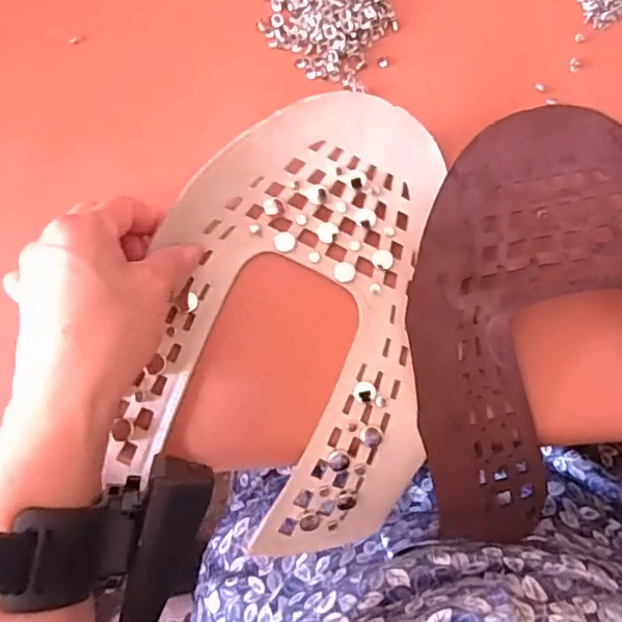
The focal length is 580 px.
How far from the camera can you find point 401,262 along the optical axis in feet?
1.081

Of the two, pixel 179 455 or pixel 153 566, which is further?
pixel 179 455

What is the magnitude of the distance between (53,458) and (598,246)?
0.919 ft

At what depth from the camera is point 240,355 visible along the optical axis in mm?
325

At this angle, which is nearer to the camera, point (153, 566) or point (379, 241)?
point (153, 566)

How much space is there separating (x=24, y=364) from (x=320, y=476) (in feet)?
0.506

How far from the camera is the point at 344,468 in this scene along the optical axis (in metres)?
0.318

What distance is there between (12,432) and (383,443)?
175 millimetres

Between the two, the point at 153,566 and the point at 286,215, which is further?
the point at 286,215

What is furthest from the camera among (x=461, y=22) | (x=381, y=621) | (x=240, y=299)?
(x=461, y=22)

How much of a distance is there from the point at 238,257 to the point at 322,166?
0.070 meters

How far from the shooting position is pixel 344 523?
1.077 ft

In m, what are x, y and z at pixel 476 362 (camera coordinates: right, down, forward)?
(0.091, 0.028, 0.317)

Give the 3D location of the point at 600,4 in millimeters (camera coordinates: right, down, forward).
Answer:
(195, -205, 359)

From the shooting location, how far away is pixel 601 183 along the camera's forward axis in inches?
11.90

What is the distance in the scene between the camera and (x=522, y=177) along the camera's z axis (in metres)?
0.306

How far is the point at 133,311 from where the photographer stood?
262mm

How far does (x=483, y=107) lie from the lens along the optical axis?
35.0cm

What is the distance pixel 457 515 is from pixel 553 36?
0.306 m

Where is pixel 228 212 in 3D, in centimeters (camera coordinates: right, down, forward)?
(-4.6, -5.6, 32.8)

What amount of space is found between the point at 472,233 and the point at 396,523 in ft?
0.670

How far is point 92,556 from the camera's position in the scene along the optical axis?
25.8 cm

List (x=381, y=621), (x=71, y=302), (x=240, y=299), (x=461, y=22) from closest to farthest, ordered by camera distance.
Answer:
(x=71, y=302) < (x=381, y=621) < (x=240, y=299) < (x=461, y=22)
